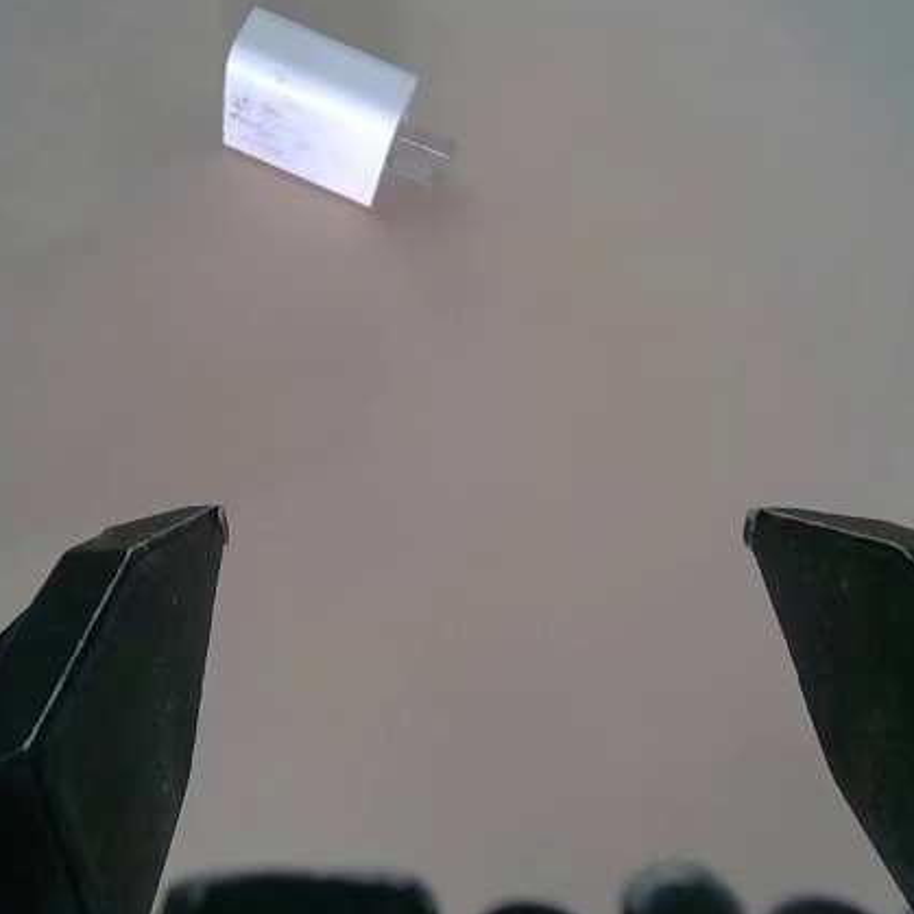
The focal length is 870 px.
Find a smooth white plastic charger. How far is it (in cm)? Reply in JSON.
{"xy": [317, 107], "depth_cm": 21.9}
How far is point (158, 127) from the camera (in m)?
0.24
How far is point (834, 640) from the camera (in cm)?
8.6
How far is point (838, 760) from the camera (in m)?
0.09
